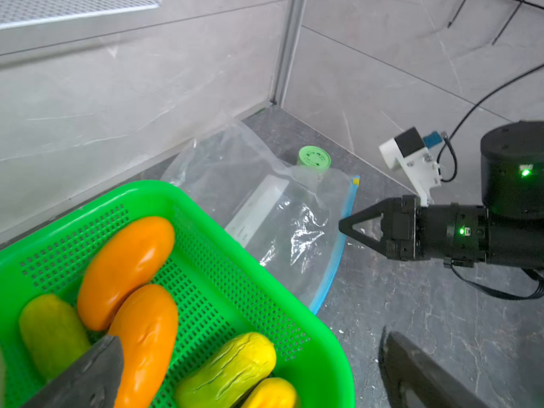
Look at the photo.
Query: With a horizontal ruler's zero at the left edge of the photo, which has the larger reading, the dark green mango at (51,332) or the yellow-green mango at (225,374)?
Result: the yellow-green mango
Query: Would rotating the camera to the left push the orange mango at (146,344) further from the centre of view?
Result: no
